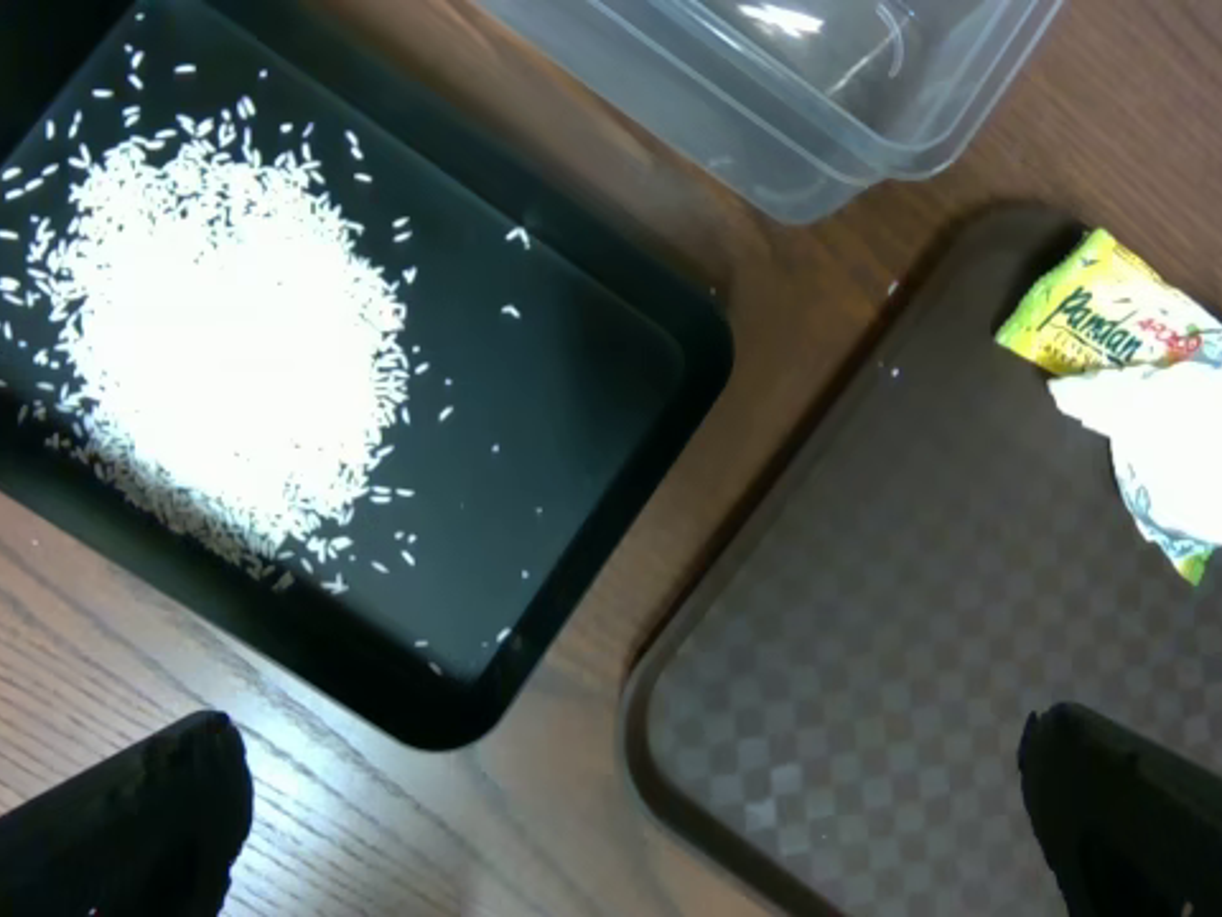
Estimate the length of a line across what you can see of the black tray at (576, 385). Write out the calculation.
True size ≈ 20.6 cm
Edge pixels: (105, 552), (401, 76)
Size in the image = √((401 - 105)² + (552 - 76)²) = 561 px
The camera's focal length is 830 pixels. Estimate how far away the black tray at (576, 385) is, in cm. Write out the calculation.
Distance = focal length × true size / size in the image = 830 × 20.6 / 561 = 30.5 cm
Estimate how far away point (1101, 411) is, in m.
0.338
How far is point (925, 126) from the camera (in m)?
0.286
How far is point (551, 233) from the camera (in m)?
0.323
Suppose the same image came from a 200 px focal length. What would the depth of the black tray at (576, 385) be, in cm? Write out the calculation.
Distance = focal length × true size / size in the image = 200 × 20.6 / 561 = 7.3 cm
